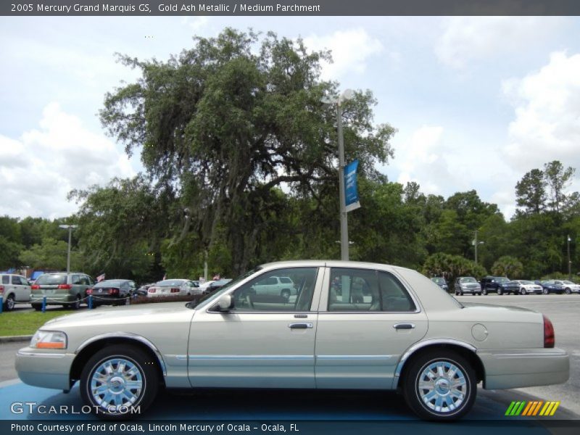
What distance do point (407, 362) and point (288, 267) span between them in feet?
5.06

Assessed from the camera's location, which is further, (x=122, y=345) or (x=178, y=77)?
(x=178, y=77)

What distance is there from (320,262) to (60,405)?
125 inches

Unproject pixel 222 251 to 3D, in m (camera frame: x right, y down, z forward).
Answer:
(-4.40, 2.19, 33.97)

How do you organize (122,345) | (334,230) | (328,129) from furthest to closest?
(334,230) → (328,129) → (122,345)

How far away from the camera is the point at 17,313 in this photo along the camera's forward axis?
19.2 meters

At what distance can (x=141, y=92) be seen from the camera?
19.2 meters

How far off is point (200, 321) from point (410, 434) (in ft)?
7.41

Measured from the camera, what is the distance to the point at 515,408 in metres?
5.86

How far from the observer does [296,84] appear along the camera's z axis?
1903 centimetres

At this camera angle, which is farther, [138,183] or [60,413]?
[138,183]

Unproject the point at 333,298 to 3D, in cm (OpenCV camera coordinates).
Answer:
(45, 84, 541)

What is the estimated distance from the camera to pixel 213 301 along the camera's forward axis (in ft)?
17.7

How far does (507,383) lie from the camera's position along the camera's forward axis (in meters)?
5.24

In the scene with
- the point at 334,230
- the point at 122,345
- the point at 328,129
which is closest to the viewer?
the point at 122,345

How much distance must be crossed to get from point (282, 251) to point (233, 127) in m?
8.29

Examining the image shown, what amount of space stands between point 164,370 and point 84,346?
0.82 metres

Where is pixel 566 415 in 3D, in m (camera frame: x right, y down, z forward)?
(3.03, 2.17, 5.74)

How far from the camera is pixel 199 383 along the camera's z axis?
514cm

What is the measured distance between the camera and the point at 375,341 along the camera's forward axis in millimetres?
5184

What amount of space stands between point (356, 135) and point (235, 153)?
4.62 m

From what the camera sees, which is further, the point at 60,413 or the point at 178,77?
the point at 178,77

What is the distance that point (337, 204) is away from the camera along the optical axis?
68.5 feet
